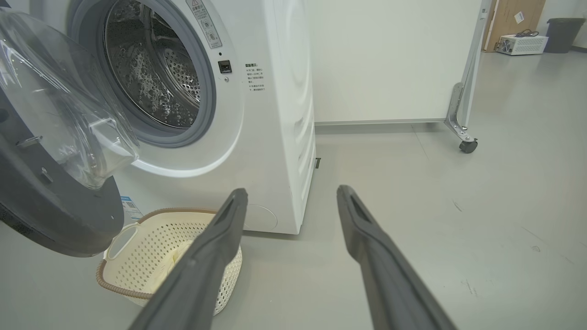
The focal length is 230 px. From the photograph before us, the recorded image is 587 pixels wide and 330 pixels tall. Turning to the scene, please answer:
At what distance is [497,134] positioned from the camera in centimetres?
99.4

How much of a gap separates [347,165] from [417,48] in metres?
0.540

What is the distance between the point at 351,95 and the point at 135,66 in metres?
0.812

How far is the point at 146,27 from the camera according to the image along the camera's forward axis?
0.654 meters

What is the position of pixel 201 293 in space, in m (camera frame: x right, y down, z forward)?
(-0.026, 0.036, 0.064)

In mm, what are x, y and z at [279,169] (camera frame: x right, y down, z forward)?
(-32, 10, 509)

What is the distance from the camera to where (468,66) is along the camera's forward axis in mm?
908

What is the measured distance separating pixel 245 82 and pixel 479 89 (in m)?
1.731

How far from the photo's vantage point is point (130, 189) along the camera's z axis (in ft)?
2.173

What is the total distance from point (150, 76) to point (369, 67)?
0.812m

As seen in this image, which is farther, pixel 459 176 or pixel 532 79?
pixel 532 79

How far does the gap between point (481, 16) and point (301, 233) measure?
1.009m

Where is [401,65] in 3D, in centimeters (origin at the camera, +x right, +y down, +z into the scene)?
(44.5, -41.2, 93.7)

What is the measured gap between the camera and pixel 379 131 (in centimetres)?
114.5

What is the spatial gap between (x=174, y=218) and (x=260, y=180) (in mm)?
283

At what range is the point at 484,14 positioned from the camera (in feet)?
2.612

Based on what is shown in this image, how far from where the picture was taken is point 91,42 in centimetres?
47.0

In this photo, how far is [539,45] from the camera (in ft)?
6.999

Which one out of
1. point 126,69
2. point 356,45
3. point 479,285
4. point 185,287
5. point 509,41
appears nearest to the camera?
point 185,287

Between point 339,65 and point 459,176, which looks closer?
point 459,176

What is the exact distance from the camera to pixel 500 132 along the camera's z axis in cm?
101.1

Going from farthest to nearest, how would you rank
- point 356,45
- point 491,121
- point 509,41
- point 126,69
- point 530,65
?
1. point 509,41
2. point 530,65
3. point 491,121
4. point 356,45
5. point 126,69

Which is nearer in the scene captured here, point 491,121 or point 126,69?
point 126,69
